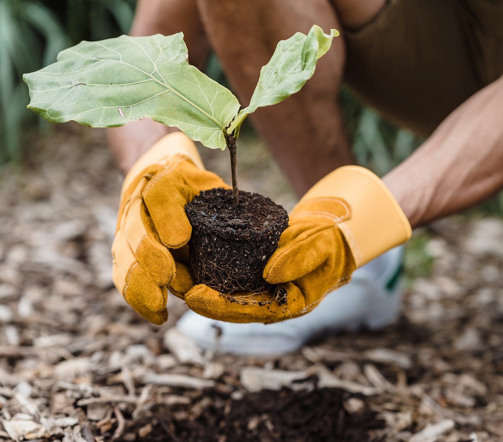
### depth check: the white sneaker vs the yellow leather glove located at (x=316, y=248), which is farther
white sneaker

### For the glove finger located at (x=246, y=305), is its width over 1.8 cm?
Yes

### What's your best estimate of how long the yellow leather glove located at (x=316, y=248) is, in cm? Just the number.
23

### What distance separates the glove finger located at (x=246, y=305) from the camera, in cm? Just the number.
70

